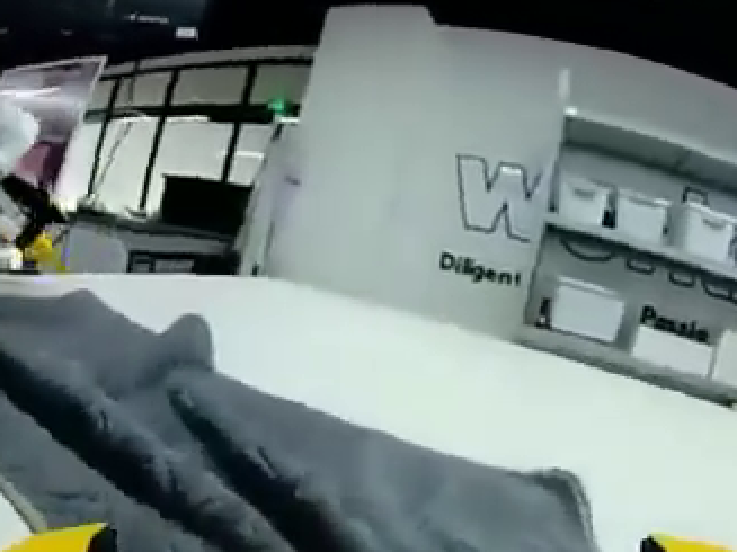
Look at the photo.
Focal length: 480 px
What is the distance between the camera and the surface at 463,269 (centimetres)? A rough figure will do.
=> About 298 cm.
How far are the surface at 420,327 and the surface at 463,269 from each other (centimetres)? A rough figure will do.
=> About 192 cm.
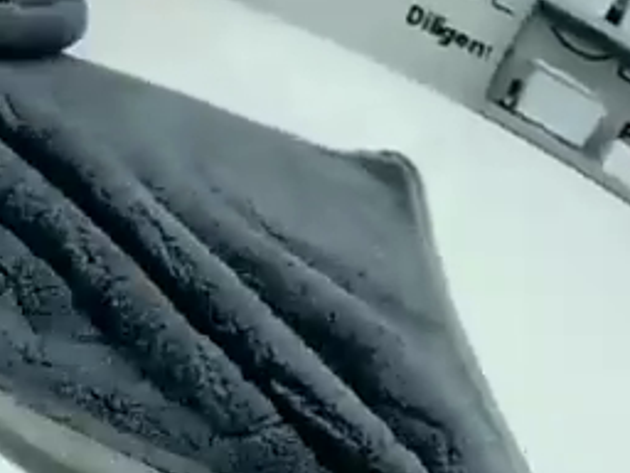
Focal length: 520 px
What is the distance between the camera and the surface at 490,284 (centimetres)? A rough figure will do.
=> About 28 cm.
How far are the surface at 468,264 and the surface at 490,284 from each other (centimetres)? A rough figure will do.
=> About 2 cm.
